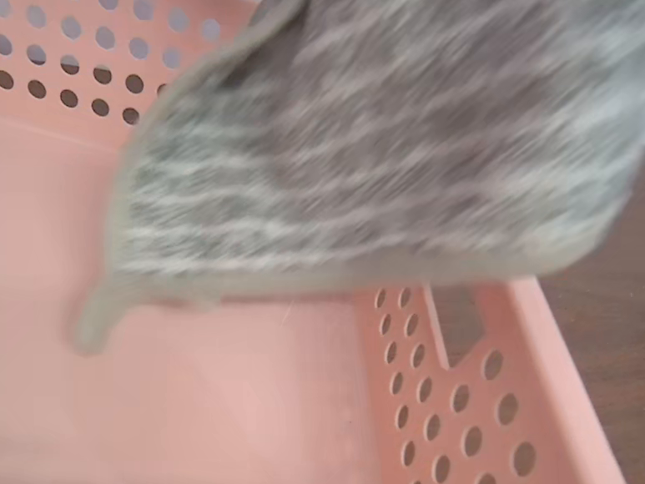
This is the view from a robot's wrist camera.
How much distance lies between the point at (435, 453) and the square dishcloth near (418, 79), point to point?
=> 111 millimetres
Farther one, the point at (181, 153) or the square dishcloth near (418, 79)?
=> The point at (181, 153)
does the point at (282, 473) sit further than 400 millimetres away from the lens
Answer yes or no.
=> No
How far into the scene is the point at (273, 99), counting from the camera?
=> 186 millimetres
Depth estimate for the point at (441, 370), please.
=> 198 millimetres
How far away does the point at (291, 97) sit from the point where this was shot?
=> 181 millimetres
Would you say the point at (435, 453) sits under 300 millimetres away from the camera? Answer yes or no.
=> Yes
What's the spatial distance between the point at (273, 99) and the point at (282, 473)?
=> 122 millimetres
